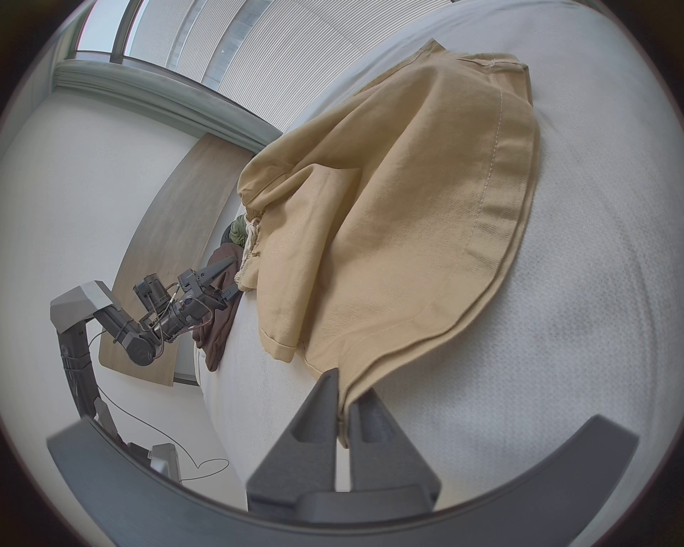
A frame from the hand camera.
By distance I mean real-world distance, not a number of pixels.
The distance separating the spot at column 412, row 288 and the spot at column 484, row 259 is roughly 40 mm.
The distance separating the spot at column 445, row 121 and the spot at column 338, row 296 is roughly 123 mm.
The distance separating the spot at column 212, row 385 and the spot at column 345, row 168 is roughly 554 mm.
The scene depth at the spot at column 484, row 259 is 71 mm.
